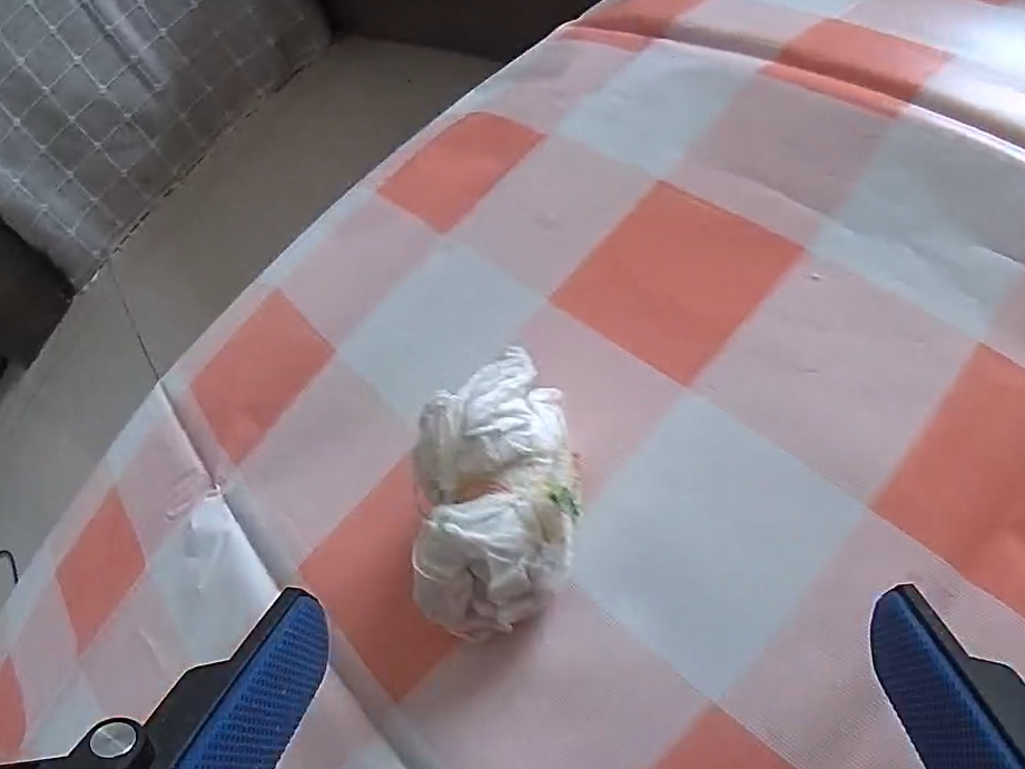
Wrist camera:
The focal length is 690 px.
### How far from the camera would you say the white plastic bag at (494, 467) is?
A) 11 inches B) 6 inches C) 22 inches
B)

